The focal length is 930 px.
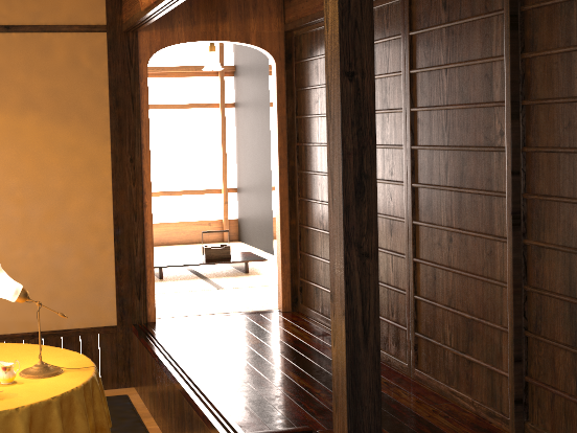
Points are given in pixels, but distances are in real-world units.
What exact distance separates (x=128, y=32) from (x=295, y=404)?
2940mm

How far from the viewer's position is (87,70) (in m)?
6.12

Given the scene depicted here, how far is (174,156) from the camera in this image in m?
14.9

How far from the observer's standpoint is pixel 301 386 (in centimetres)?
480

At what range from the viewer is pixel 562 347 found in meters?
3.75

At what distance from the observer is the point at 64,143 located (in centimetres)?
611

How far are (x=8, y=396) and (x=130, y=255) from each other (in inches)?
103

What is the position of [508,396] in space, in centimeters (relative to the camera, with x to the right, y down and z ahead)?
(93, 77, 410)

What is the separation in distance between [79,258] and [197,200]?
350 inches

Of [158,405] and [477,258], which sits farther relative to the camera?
[158,405]

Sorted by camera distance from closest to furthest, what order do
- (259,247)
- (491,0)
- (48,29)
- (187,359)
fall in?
(491,0) → (187,359) → (48,29) → (259,247)

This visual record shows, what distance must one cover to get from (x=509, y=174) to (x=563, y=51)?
570 mm

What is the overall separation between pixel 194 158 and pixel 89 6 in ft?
29.4

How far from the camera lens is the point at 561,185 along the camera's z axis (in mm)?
3717

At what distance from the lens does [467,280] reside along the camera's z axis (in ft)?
14.3

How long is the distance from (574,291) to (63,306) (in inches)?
143

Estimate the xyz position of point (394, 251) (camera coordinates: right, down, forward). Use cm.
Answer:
(57, 19, 509)

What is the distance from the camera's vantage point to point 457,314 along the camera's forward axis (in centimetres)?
444

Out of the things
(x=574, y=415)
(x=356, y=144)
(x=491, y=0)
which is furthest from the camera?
(x=491, y=0)

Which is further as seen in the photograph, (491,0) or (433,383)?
(433,383)

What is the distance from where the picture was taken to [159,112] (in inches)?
582

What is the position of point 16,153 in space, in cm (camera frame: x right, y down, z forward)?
(-181, -42, 601)

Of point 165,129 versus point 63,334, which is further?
point 165,129
